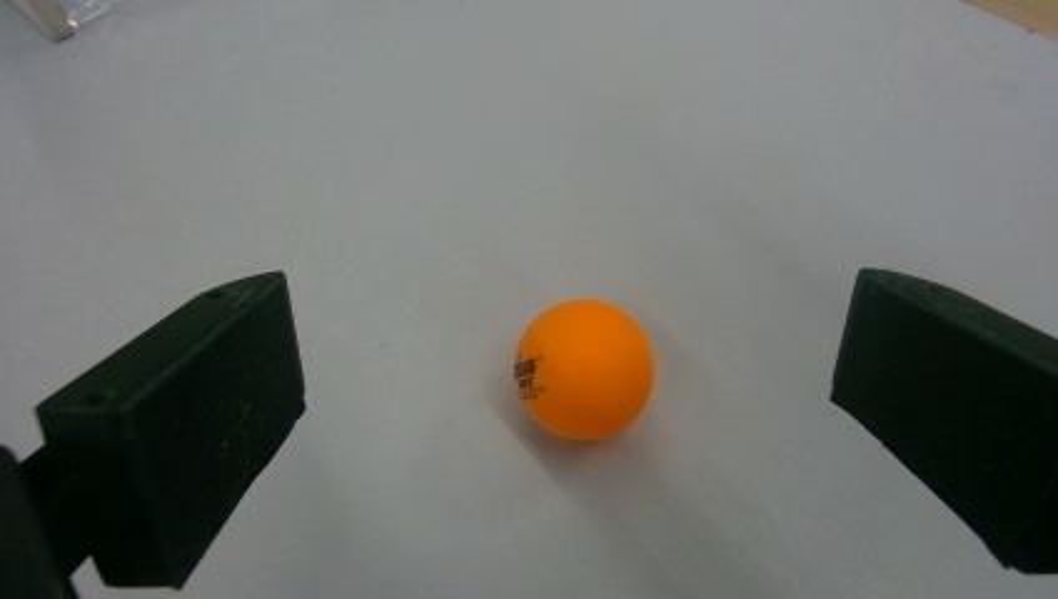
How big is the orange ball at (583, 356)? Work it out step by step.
True size: about 3.8 cm
Opposite edges: (583, 300), (583, 440)
Size in pixels = 440 - 300 = 140 px
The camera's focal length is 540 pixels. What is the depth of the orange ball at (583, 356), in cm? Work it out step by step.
Depth = focal length * true size / size in pixels = 540 * 3.8 / 140 = 14.7 cm
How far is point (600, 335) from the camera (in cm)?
14.5
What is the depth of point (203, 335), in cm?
6.6
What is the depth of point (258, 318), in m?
0.076
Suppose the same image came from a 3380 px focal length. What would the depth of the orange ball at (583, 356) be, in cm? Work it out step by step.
Depth = focal length * true size / size in pixels = 3380 * 3.8 / 140 = 91.7 cm
